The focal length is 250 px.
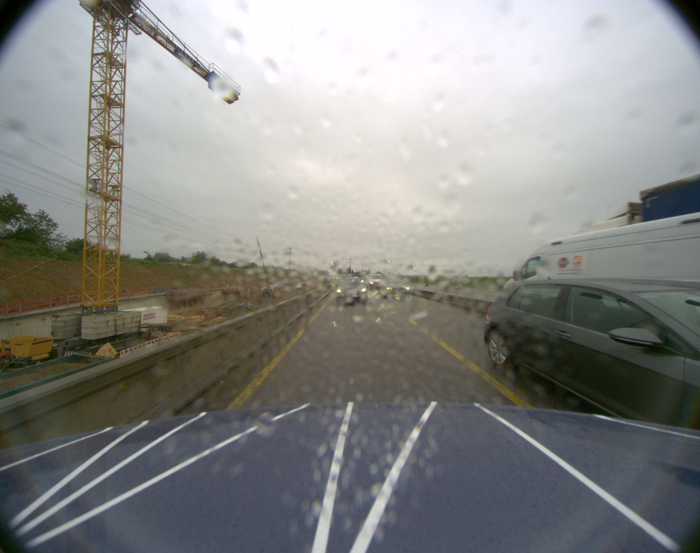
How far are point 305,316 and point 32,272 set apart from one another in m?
46.2

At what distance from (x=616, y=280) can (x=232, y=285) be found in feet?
264

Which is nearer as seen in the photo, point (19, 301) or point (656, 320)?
point (656, 320)

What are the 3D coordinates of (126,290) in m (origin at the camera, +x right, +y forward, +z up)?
(-33.01, 36.03, -1.66)

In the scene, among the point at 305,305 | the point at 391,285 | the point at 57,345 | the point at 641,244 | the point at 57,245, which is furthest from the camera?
the point at 57,245

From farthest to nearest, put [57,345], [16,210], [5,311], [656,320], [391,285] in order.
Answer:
1. [16,210]
2. [5,311]
3. [57,345]
4. [391,285]
5. [656,320]

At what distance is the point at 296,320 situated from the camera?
345 inches

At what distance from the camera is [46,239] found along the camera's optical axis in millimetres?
47436

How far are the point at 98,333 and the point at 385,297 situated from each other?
2412 cm

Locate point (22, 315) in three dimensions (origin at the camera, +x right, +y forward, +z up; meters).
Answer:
(-33.22, 24.85, -3.62)

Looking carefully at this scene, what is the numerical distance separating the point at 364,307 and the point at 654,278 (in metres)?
9.97

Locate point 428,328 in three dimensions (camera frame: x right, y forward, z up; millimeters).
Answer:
(2385, 7608, -1530)

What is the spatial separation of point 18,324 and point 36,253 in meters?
18.8

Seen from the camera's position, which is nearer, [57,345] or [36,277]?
[57,345]

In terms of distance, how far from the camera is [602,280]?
5.79m

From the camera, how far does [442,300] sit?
14.1 metres

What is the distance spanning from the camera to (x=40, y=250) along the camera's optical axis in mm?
37170

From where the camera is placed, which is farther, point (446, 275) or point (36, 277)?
point (446, 275)

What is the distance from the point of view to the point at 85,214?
71.4ft

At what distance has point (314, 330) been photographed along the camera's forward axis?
7759 mm

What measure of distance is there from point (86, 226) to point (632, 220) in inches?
1406

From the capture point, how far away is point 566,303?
2939 mm

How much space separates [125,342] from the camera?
2316cm
